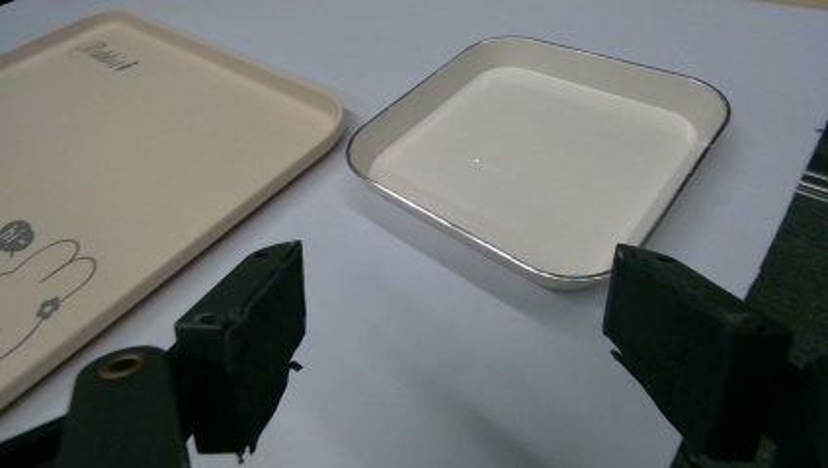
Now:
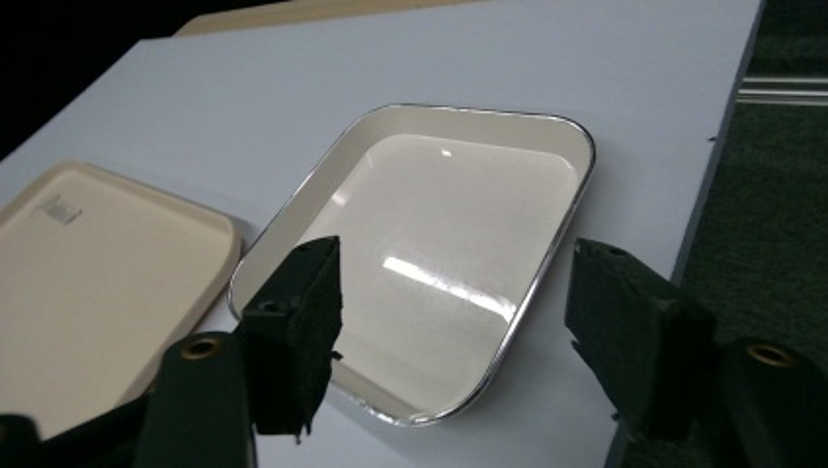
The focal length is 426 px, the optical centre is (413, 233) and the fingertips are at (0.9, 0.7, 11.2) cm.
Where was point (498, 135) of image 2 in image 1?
[623, 88]
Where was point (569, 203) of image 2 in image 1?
[682, 164]
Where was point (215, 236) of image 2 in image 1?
[313, 112]
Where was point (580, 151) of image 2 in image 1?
[711, 115]
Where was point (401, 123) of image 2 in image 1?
[521, 56]
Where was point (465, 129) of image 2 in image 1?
[589, 75]
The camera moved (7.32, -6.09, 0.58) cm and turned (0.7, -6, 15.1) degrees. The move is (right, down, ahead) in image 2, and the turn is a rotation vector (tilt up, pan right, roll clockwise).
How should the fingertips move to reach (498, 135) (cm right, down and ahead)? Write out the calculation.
In image 1: (623, 88)
Lens distortion: small
With the camera's turn undone = (623, 88) rotated by (-0.7, 6, -15.1) degrees = (632, 28)
Shift in x = 632 - 498 = 134 px
Pixels from centre = 632 - 413 = 219 px
Depth = (focal length * move right - pixels from centre * move ahead) / shift = (426 * 7.32 - 219 * 0.58) / 134 = (3118.32 - 127.02) / 134 = 2991.3 / 134 = 22.3 cm
Right of the camera = (x - centre x) * depth / focal length = (498 - 413) * 22.3 / 426 = 4.4 cm
Down from the camera = (y - centre y) * depth / focal length = (135 - 233) * 22.3 / 426 = -5.1 cm
From the fingertips = (right, down, depth) - fingertips = (4.4, -5.1, 22.3) - (0.9, 0.7, 11.2) = (3.5, -5.8, 11.1) cm
Between the fingers? no
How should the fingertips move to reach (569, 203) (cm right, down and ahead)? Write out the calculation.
In image 1: (682, 164)
Lens distortion: small
With the camera's turn undone = (682, 164) rotated by (-0.7, 6, -15.1) degrees = (718, 86)
Shift in x = 718 - 569 = 149 px
Pixels from centre = 718 - 413 = 305 px
Depth = (focal length * move right - pixels from centre * move ahead) / shift = (426 * 7.32 - 305 * 0.58) / 149 = (3118.32 - 176.9) / 149 = 2941.42 / 149 = 19.7 cm
Right of the camera = (x - centre x) * depth / focal length = (569 - 413) * 19.7 / 426 = 7.2 cm
Down from the camera = (y - centre y) * depth / focal length = (203 - 233) * 19.7 / 426 = -1.4 cm
From the fingertips = (right, down, depth) - fingertips = (7.2, -1.4, 19.7) - (0.9, 0.7, 11.2) = (6.3, -2.1, 8.5) cm
Between the fingers? no
